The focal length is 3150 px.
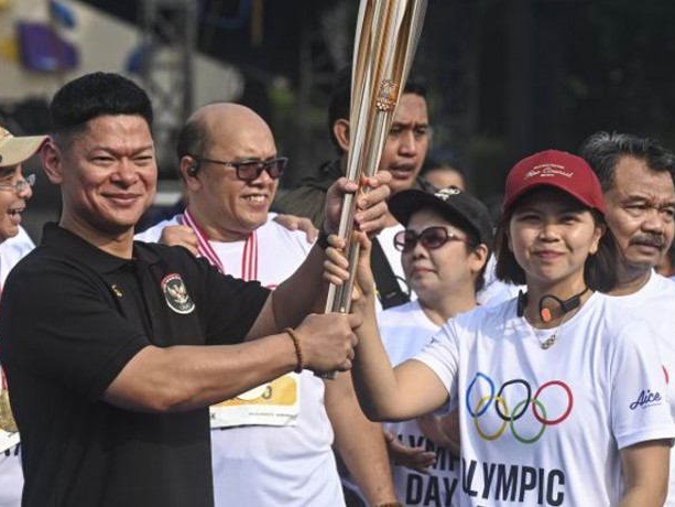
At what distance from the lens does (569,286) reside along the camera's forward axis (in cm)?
856

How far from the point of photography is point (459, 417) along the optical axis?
28.4ft

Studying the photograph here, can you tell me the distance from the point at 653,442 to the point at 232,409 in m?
2.00

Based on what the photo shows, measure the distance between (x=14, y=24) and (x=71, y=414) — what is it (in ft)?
141

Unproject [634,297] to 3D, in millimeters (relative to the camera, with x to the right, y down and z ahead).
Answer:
(930, 136, 9857)

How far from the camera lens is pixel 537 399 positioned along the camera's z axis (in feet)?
27.1

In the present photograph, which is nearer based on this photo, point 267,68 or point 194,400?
point 194,400

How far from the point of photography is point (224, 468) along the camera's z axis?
982cm

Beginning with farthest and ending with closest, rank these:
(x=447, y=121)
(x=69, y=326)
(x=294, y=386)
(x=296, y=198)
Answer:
(x=447, y=121) > (x=296, y=198) > (x=294, y=386) > (x=69, y=326)

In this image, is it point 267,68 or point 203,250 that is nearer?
point 203,250

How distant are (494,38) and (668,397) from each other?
165ft

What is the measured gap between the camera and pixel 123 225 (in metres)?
7.70

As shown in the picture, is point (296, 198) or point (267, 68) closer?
point (296, 198)

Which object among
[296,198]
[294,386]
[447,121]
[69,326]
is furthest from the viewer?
[447,121]

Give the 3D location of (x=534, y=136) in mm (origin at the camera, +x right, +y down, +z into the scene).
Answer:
(2759, -1641, 44087)

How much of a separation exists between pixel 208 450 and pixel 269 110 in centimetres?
3217

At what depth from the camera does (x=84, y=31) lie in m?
50.9

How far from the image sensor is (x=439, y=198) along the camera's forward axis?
37.2ft

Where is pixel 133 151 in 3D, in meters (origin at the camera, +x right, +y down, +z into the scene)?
(-0.50, -0.25, 7.75)

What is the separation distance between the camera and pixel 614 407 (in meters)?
8.20

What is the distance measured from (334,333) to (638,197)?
3.07 meters

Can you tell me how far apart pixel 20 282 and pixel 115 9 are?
3035 cm

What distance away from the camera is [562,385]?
8.26 m
